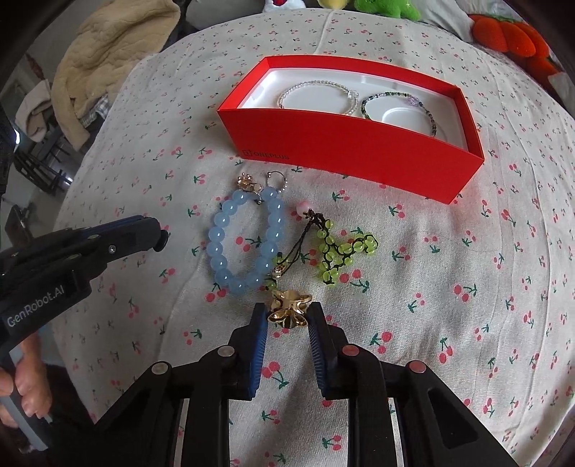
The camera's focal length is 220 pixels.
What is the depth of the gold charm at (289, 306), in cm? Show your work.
Real size: about 2.2 cm
Edge pixels: (287, 328), (292, 290)
Apparent size = sqrt((292 - 287)^2 + (328 - 290)^2) = 38 px
Distance from the camera = focal length * real size / apparent size = 220 * 2.2 / 38 = 12.7 cm
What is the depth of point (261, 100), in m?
0.148
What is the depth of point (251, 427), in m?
0.101
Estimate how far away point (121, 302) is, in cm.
14.5
